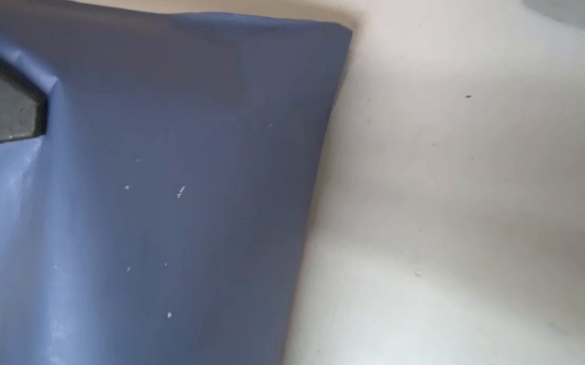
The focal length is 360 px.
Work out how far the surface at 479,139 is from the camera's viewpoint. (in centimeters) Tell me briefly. Roughly 18.5 cm from the viewpoint.
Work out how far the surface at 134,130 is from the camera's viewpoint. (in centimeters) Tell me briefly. Roughly 14.0 cm from the viewpoint.
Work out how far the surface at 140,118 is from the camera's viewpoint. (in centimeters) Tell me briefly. Roughly 14.1 cm from the viewpoint.
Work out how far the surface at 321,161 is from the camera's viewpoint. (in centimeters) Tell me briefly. Roughly 22.2 cm from the viewpoint.
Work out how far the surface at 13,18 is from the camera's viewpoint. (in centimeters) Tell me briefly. Roughly 13.6 cm from the viewpoint.
